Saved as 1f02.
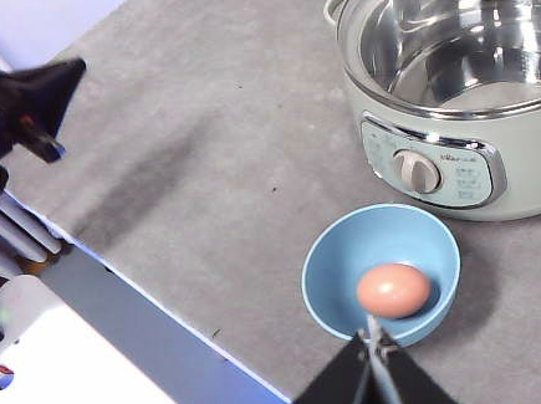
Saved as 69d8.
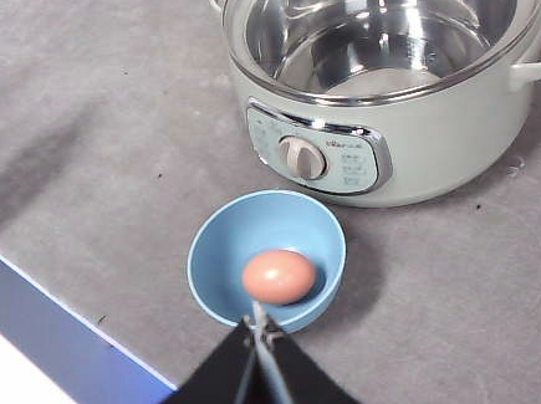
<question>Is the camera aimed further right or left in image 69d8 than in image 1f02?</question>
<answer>right</answer>
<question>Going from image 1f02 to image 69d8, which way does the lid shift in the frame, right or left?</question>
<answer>left</answer>
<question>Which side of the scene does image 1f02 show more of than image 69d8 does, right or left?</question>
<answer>left</answer>
